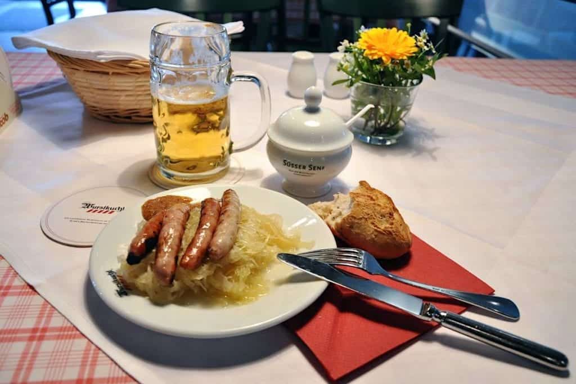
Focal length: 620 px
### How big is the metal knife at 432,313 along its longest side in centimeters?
Best guess, 24 cm.

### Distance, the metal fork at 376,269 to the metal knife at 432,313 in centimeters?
About 6 cm apart.

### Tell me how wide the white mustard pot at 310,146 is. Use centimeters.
I'd say 9 cm.

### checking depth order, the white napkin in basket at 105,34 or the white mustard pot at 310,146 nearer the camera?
The white mustard pot is closer to the camera.

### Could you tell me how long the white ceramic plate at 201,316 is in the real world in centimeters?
That's around 19 cm.

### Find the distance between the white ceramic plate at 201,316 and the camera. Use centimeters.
Close to 46 cm.

